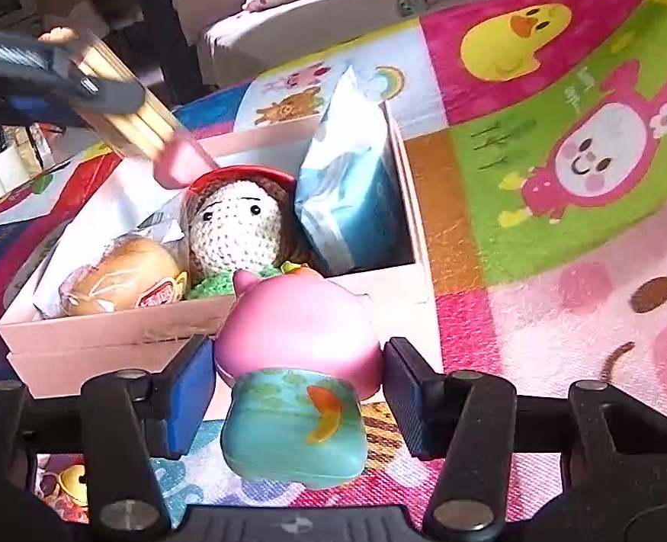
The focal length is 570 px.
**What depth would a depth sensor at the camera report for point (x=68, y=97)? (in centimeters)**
Along the camera's viewing axis, point (x=68, y=97) is 21.5cm out.

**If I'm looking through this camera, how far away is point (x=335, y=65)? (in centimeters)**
Relative to the camera, point (x=335, y=65) sits at a depth of 55.0cm.

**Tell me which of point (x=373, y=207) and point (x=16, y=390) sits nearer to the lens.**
In this photo, of point (x=373, y=207) and point (x=16, y=390), the one closer to the camera is point (x=16, y=390).

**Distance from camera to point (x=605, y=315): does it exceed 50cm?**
No.

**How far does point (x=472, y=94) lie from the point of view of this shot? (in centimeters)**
The image puts point (x=472, y=94) at a depth of 44.9cm.

